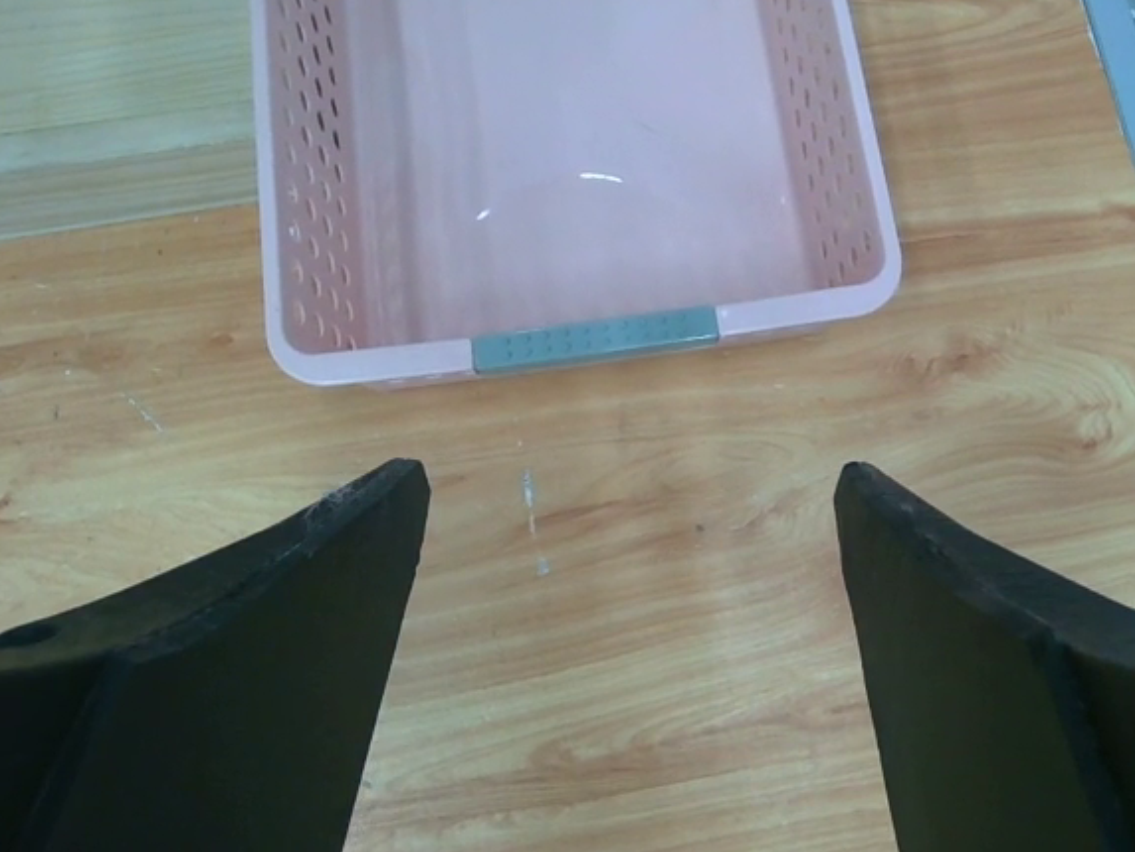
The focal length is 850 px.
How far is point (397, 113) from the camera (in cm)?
37.7
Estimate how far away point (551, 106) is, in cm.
38.0
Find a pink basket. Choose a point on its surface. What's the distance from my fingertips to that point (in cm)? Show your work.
Where the fingertips would meet: pixel (629, 485), depth ≈ 14.9 cm
Pink basket: pixel (569, 159), depth ≈ 37.5 cm
Ahead = object depth - fingertip depth = 37.5 - 14.9 = 22.6 cm
Right of the fingertips ≈ -3.6 cm
Down from the fingertips ≈ -11.4 cm
Distance = √(ahead² + right² + down²) = √(22.6² + (-3.6)² + (-11.4)²) = 25.6 cm
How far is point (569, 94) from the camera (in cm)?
38.2
